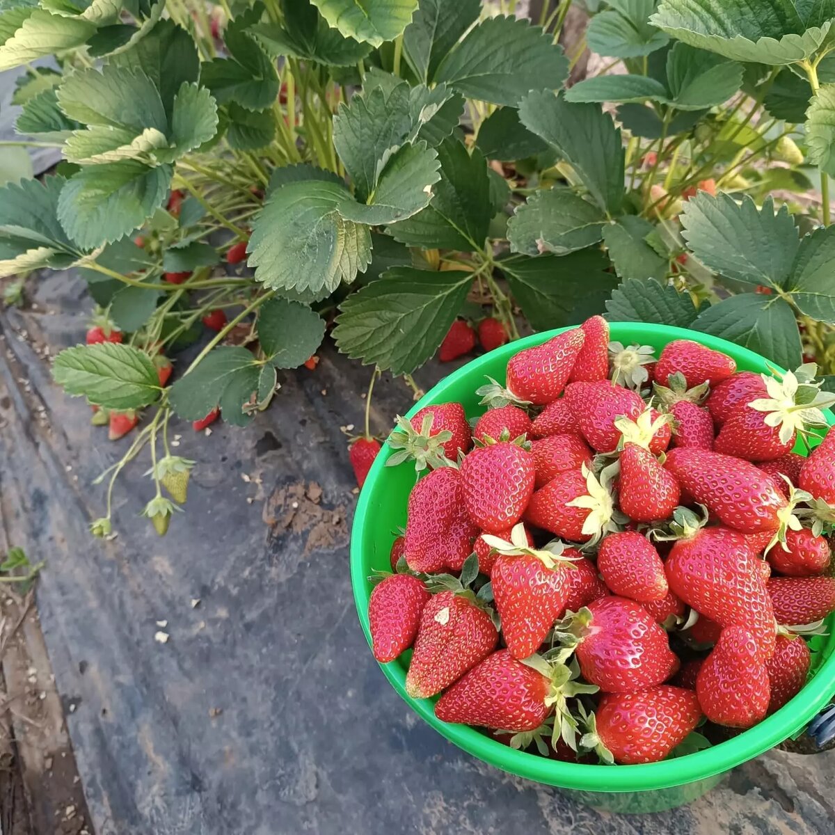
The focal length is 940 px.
- the green calyx on strawberry @ (418,445) depth estimate: 37.1 centimeters
- the green calyx on strawberry @ (418,445) to the green strawberry leaf @ (400,317) dist: 12.8 centimeters
- front-most of the green strawberry leaf @ (400,317), pixel (459,605): Pixel (459,605)
- pixel (680,711) z distance from camera: 31.7 centimeters
- depth at pixel (824,10): 37.1 centimeters
- straight-line distance pixel (680,711) to pixel (759,255): 20.5 centimeters
- pixel (759,255) depth value: 41.3 centimeters
